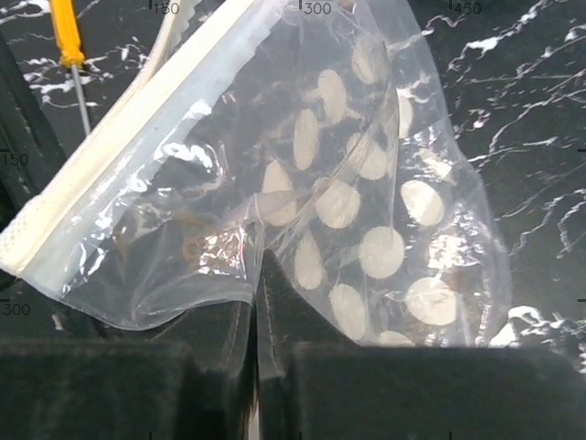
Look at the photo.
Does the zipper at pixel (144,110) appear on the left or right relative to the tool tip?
Left
